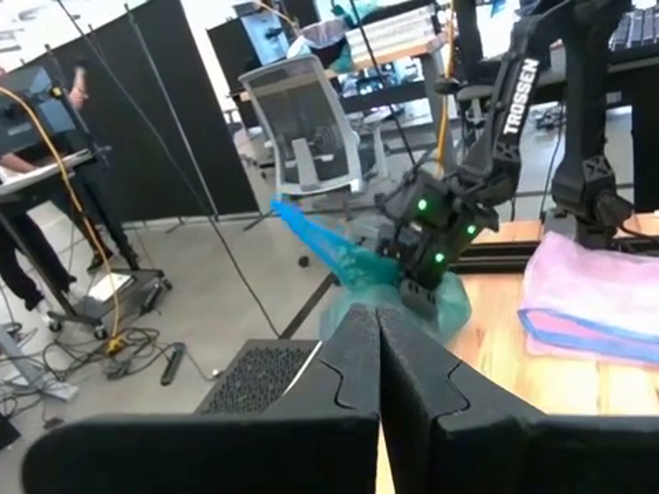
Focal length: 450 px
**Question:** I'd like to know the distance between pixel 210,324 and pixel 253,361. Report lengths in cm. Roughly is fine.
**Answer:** 140 centimeters

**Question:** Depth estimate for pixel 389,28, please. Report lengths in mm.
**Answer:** 2153 millimeters

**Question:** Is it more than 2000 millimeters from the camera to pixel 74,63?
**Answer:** Yes

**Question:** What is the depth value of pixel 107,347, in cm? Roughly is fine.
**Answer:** 242 centimeters

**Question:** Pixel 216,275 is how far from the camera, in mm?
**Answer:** 2887 millimeters

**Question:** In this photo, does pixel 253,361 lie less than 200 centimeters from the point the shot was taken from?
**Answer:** Yes

